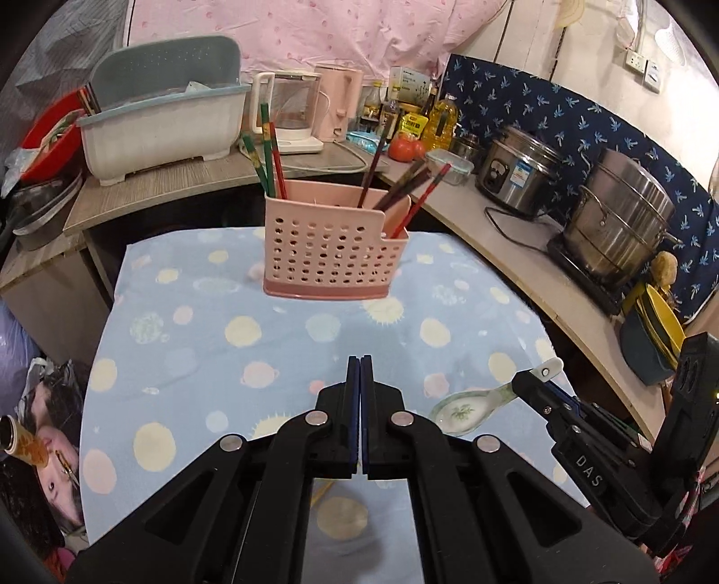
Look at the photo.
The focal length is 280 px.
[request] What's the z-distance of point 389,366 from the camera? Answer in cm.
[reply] It's 33.2 centimetres away.
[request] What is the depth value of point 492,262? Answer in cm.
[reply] I'd say 54.3 centimetres.
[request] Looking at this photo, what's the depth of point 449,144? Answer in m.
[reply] The depth is 0.898 metres.
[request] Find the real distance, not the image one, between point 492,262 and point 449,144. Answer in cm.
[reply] approx 60.6 centimetres
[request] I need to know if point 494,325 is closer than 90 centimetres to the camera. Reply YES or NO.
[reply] YES
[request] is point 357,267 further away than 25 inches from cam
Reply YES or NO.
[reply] NO
